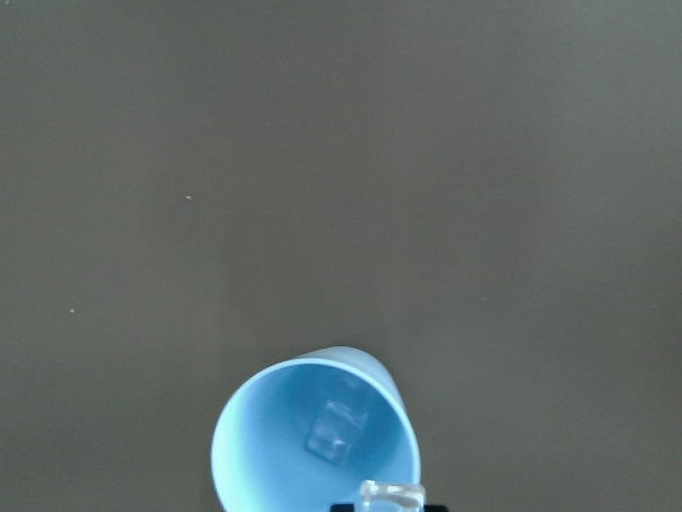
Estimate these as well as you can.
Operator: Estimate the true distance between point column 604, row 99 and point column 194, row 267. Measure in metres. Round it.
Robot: Roughly 0.21 metres in a straight line.
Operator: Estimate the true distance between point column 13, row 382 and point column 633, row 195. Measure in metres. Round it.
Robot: Roughly 0.33 metres in a straight line.
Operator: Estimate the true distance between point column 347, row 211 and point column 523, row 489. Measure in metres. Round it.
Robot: Roughly 0.15 metres in a straight line.
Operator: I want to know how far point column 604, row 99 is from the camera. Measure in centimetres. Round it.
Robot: That's 23 centimetres.
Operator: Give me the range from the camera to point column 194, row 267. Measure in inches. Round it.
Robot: It's 10 inches away.
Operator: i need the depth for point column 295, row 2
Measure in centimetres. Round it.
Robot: It's about 25 centimetres away.
